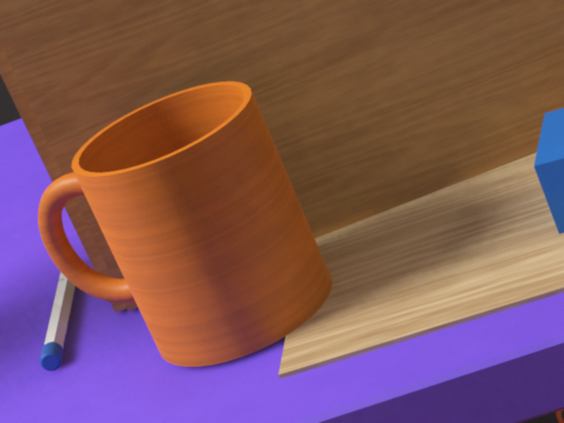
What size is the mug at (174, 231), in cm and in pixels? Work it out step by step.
Actual size ≈ 11.2 cm
Edge pixels: (125, 115), (230, 360)
Size in the image = √((230 - 125)² + (360 - 115)²) = 267 px
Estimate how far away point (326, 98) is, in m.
0.77
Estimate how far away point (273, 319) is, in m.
0.71
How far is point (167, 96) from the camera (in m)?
0.76
